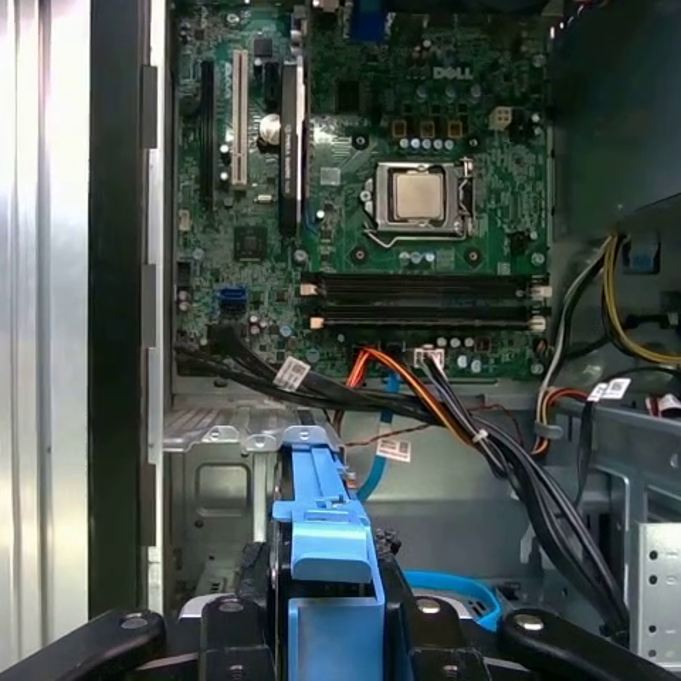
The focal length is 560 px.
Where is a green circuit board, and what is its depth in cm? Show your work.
Position in the image: (417, 95)
Edge pixels: (176, 186), (548, 197)
Span in pixels = √((548 − 176)² + (197 − 186)²) = 372 px
True span ≈ 24.4 cm
Distance from the camera = focal length × true span ÷ span in pixels = 560 × 24.4 ÷ 372 = 36.7 cm
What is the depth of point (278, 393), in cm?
30.7
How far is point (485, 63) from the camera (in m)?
0.367
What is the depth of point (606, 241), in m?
0.361
